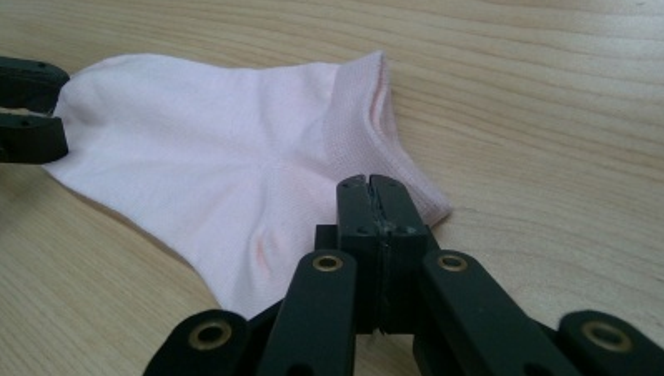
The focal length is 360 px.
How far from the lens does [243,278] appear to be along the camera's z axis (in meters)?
0.098

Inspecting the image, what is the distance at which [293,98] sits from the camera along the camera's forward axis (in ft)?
0.433

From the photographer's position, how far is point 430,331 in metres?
0.070

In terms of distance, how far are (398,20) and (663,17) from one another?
93 mm

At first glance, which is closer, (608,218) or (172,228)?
(608,218)

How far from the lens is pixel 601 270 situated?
0.303ft

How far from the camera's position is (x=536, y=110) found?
0.119m

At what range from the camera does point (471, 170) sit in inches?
4.55

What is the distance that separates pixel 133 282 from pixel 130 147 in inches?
2.45

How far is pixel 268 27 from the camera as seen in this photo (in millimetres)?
182

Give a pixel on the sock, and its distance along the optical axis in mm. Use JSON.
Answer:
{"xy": [220, 143], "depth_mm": 134}

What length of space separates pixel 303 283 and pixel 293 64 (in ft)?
0.408

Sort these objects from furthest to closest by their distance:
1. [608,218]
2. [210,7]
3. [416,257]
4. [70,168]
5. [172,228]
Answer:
1. [210,7]
2. [70,168]
3. [172,228]
4. [608,218]
5. [416,257]

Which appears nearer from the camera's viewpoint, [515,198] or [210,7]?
[515,198]

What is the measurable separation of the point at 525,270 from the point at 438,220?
0.026m

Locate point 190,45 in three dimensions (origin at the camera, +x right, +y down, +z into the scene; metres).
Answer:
(-0.075, -0.076, 0.193)

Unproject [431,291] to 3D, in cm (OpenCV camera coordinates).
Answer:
(1.8, 1.9, 6.5)

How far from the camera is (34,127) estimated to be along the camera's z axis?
15.1 centimetres
